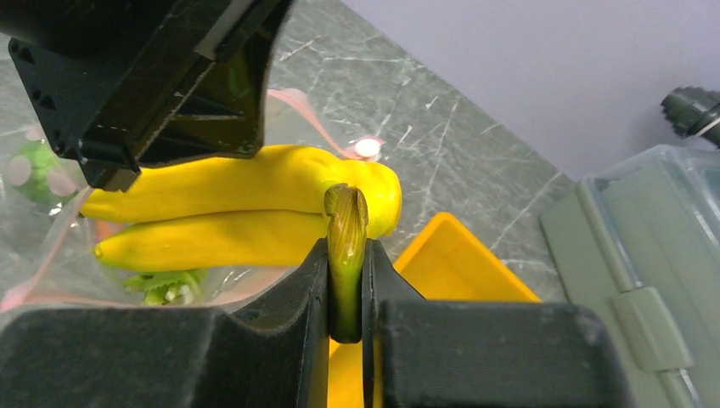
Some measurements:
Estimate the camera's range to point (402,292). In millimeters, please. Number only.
88
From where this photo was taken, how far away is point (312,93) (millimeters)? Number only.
563
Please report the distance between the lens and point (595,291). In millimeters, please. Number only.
503
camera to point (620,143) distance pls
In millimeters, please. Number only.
607
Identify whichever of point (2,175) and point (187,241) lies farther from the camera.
point (2,175)
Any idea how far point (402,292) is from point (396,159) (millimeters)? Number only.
482
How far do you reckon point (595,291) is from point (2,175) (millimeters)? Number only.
708
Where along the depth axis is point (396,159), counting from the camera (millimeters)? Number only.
561
